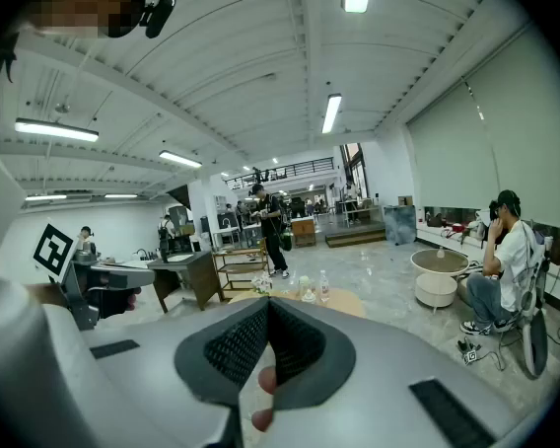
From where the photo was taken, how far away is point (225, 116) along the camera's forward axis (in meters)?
2.104

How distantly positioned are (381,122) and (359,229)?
2745 millimetres

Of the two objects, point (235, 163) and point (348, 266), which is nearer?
point (348, 266)

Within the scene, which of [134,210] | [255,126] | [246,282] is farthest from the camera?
[134,210]

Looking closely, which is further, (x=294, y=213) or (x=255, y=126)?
(x=294, y=213)

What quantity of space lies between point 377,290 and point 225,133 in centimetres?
362.7

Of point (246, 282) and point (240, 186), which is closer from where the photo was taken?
point (246, 282)

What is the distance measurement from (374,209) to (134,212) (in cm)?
779.4

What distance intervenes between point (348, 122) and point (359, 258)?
115.85 inches

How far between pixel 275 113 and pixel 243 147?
54.87 inches

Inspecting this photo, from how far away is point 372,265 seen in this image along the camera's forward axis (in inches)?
84.27

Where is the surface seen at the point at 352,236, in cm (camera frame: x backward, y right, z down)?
(-354.4, 182.3, 30.7)

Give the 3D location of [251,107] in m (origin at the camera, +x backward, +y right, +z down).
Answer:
(-2.024, -0.436, -1.899)

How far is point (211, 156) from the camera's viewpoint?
3410 millimetres

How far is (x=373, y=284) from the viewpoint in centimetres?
165.4

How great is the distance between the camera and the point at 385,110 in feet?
7.485

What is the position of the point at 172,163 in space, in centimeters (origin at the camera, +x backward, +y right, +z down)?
(-311.5, -274.0, -156.4)

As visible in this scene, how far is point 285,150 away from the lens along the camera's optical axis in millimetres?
3774

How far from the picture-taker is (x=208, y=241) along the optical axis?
4349mm

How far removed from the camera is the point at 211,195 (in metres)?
4.351

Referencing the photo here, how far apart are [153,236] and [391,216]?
7.078m

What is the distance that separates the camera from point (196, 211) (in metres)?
4.593

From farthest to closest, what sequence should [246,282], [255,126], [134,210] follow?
[134,210] > [255,126] > [246,282]
